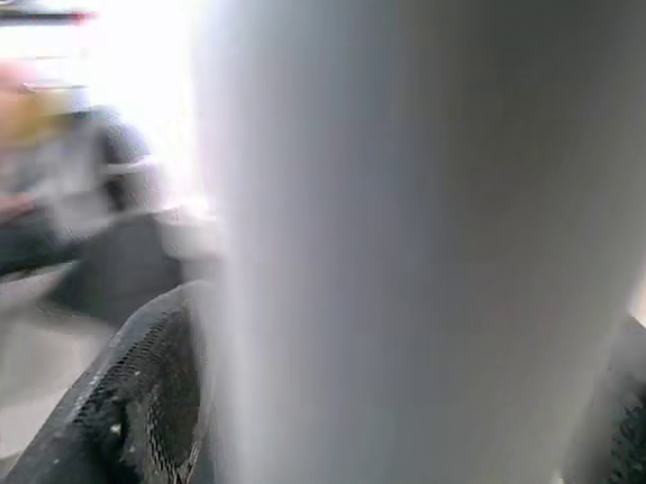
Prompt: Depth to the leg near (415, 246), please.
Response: approximately 4.7 cm

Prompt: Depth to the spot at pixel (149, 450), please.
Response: approximately 6.5 cm

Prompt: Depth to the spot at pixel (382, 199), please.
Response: approximately 4.5 cm

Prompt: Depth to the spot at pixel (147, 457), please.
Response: approximately 6.5 cm

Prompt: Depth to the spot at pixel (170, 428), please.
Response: approximately 7.0 cm

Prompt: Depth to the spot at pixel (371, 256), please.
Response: approximately 4.8 cm

